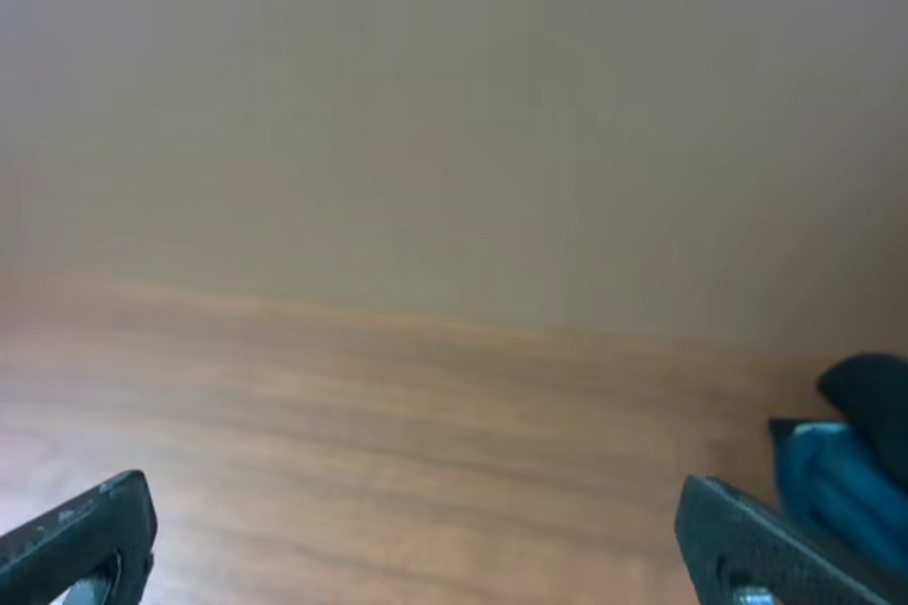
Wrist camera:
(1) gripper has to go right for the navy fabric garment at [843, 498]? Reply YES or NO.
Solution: YES
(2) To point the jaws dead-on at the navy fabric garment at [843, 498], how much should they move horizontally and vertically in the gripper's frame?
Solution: Go 24 centimeters right and 16 centimeters down.
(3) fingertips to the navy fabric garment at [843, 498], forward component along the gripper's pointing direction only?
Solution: 16 centimeters more.
